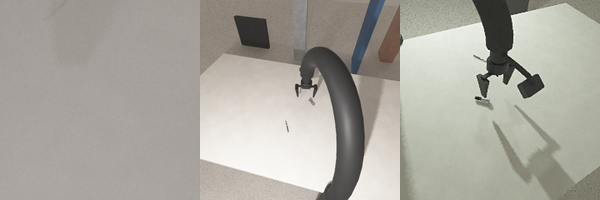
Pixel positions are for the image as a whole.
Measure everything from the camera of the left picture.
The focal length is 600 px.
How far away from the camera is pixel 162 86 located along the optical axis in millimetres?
161

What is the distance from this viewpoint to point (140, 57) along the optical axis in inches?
6.15

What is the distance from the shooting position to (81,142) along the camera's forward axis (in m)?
0.174

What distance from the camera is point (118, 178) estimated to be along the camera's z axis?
18.1 centimetres

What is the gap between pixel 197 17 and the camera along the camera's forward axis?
0.149 m

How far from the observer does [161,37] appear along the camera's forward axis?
152mm

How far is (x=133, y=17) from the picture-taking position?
5.89 inches

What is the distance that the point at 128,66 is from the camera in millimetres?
158
